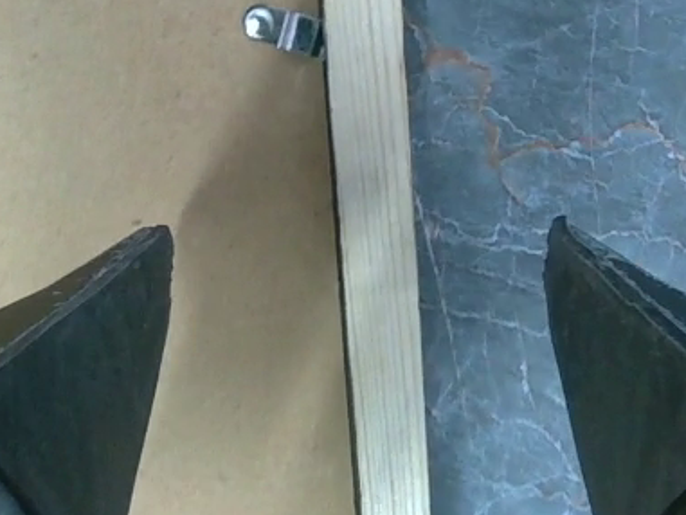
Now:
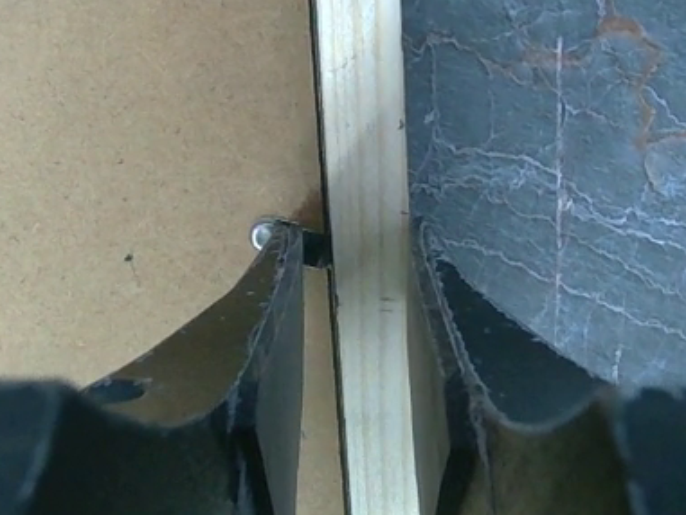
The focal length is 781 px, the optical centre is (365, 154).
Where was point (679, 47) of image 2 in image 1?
[508, 64]
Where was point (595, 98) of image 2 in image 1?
[437, 127]
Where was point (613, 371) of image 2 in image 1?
[523, 386]
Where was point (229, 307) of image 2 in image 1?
on the gripper
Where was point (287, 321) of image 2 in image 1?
on the gripper
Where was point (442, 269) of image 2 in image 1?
on the gripper
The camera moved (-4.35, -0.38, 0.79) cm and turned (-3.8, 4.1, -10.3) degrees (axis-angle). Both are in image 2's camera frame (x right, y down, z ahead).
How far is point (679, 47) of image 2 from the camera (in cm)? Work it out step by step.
In image 1: (508, 64)
Lens distortion: small
Without the rotation = (508, 64) rotated by (3.8, -4.1, 10.3) degrees = (470, 35)
Disparity in x = 470 − 679 = -209 px
Pixels from centre = 470 − 365 = 105 px
Depth = (focal length × move right − pixels from centre × move ahead) ÷ disparity = (781 × (-4.35) − 105 × 0.79) ÷ (-209) = (-3397.35 − 82.95) ÷ (-209) = -3480.3 ÷ (-209) = 16.7 cm
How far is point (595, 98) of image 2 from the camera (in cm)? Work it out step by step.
In image 1: (437, 127)
Lens distortion: small
Without the rotation = (437, 127) rotated by (3.8, -4.1, 10.3) degrees = (390, 84)
Disparity in x = 390 − 595 = -205 px
Pixels from centre = 390 − 365 = 25 px
Depth = (focal length × move right − pixels from centre × move ahead) ÷ disparity = (781 × (-4.35) − 25 × 0.79) ÷ (-205) = (-3397.35 − 19.75) ÷ (-205) = -3417.1 ÷ (-205) = 16.7 cm
